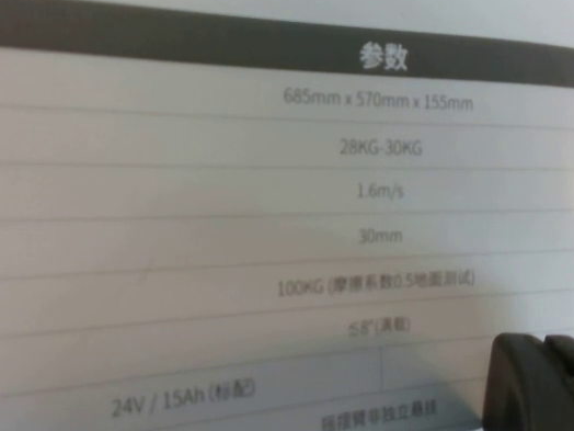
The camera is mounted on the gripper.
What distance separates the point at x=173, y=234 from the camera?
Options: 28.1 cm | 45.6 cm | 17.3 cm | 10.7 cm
10.7 cm

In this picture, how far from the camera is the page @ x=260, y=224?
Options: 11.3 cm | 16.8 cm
11.3 cm

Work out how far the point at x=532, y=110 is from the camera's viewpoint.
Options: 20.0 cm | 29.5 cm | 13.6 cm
13.6 cm

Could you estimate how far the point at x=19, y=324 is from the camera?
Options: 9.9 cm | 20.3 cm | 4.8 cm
9.9 cm

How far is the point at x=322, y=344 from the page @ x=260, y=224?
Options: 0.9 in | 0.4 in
0.9 in

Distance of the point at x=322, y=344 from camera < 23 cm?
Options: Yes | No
Yes

